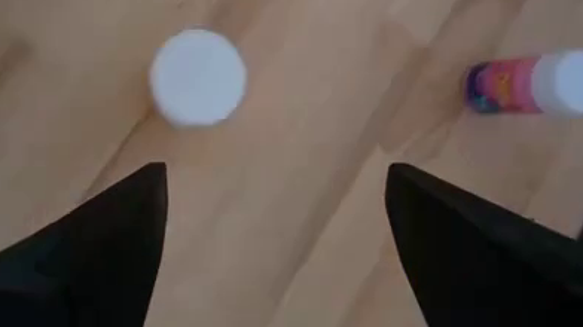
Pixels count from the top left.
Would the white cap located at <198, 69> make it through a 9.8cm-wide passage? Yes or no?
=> Yes
